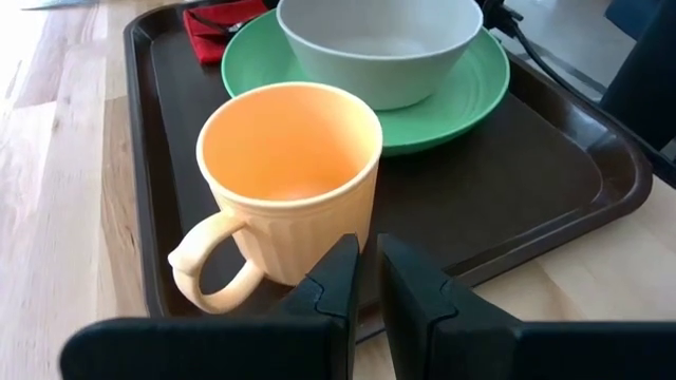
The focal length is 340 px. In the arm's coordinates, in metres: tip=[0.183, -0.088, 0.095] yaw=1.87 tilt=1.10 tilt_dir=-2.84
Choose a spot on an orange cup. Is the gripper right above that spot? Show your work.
Orange cup: at (290, 181)
Going straight down, the gripper lands at: (363, 358)
Offset right in the image ≈ -0.044 m
Offset up in the image ≈ 0.101 m
Image right, in the arm's axes = (cos(yaw), sin(yaw)) = (cos(1.87), sin(1.87)) = (-0.295, 0.956)
Image up, in the arm's axes = (-sin(yaw), cos(yaw)) = (-0.956, -0.295)
Move = offset right · image right + offset up · image up = -0.044 · (-0.295, 0.956) + 0.101 · (-0.956, -0.295) = (-0.084, -0.072) m
New position = tip + move = (0.183, -0.088) + (-0.084, -0.072) = (0.099, -0.160) m
Length of the move = √((-0.084)² + (-0.072)²) = 0.111 m
Lined up (within 0.02 m)? 0.111 ≥ 0.02, so no
